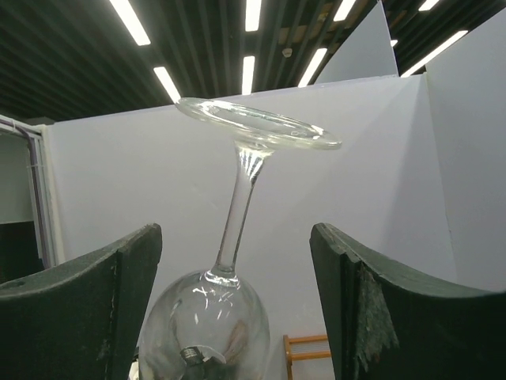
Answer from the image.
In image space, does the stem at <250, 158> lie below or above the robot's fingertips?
above
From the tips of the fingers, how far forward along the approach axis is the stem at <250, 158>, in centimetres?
about 0.8 cm
